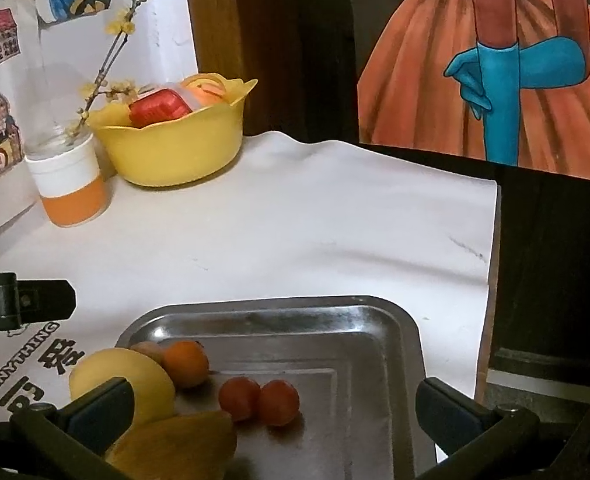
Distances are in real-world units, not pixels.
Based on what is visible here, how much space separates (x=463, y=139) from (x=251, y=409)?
67.6 centimetres

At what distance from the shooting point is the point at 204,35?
0.581 m

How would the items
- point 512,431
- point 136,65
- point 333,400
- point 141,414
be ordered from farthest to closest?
point 136,65, point 333,400, point 141,414, point 512,431

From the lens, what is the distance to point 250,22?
0.585 metres

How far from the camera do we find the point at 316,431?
0.745 ft

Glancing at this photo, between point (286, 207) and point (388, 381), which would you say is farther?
point (286, 207)

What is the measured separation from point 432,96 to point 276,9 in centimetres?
30.7

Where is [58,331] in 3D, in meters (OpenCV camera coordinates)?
(-0.195, 0.073, 0.317)

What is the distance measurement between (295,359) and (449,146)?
0.623 meters

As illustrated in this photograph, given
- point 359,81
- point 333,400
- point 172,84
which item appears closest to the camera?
point 333,400

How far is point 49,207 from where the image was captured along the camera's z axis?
0.447 meters

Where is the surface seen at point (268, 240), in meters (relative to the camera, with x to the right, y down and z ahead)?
(-0.024, 0.000, 0.408)

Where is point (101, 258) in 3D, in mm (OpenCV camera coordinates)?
(-192, 16, 404)

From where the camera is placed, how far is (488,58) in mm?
648

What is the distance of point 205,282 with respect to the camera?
361 millimetres

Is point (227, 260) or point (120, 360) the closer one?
point (120, 360)

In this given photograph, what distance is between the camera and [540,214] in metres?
0.762

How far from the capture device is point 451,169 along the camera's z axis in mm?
793

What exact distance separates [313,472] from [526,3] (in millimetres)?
734

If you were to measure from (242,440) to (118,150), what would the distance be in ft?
1.190

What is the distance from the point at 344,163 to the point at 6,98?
1.363 feet

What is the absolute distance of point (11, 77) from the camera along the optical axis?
1.304 ft

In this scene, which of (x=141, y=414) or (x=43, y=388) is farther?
(x=43, y=388)
